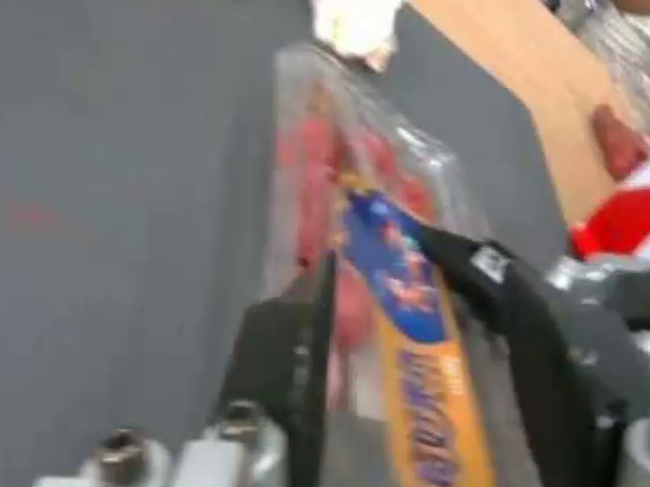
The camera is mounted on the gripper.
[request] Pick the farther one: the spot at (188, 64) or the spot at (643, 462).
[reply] The spot at (188, 64) lies farther out.
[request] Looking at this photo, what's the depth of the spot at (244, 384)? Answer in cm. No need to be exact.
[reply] 10cm.
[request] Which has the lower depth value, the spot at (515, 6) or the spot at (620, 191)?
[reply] That's the spot at (620, 191).
